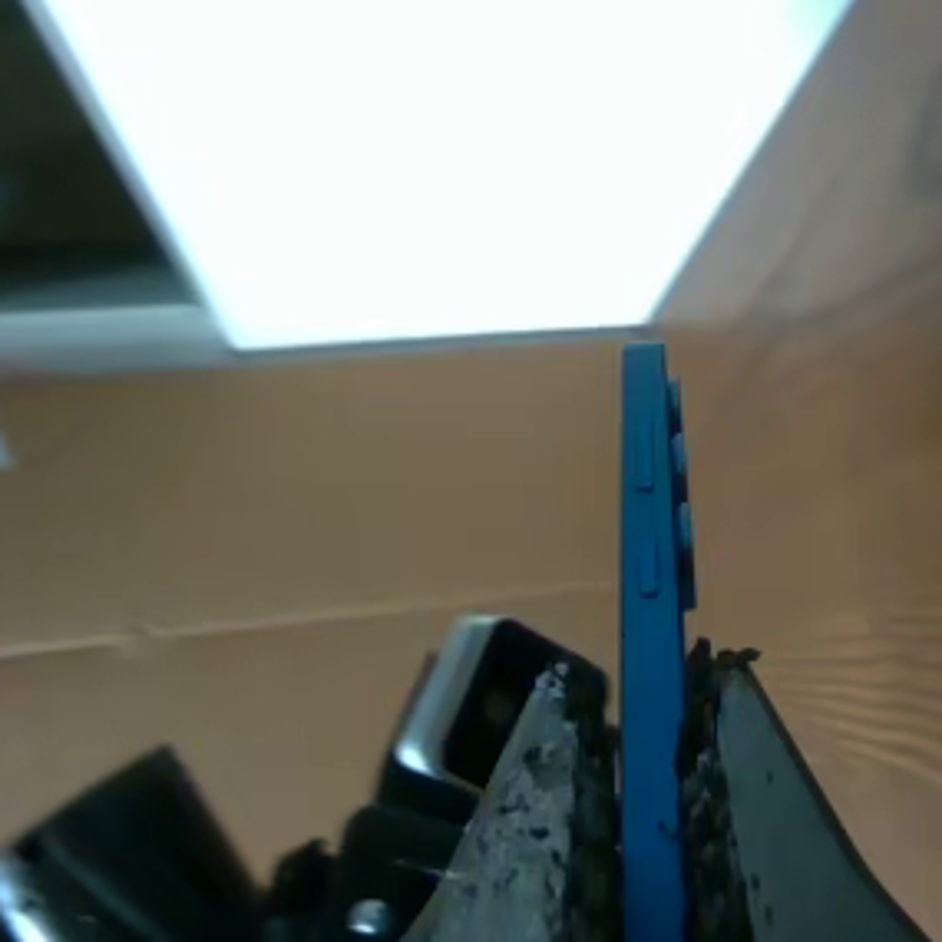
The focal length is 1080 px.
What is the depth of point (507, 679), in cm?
27.2
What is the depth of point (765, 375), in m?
0.665
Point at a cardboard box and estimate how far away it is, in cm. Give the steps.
Location: (233, 547)
Opposite edges: (224, 372), (265, 863)
Size in pixels = sqrt((265 - 224)^2 + (863 - 372)^2) = 493 px
Physical size: about 39.5 cm
Distance from the camera = focal length * physical size / size in pixels = 1080 * 39.5 / 493 = 86.5 cm
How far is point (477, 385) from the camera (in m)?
0.943
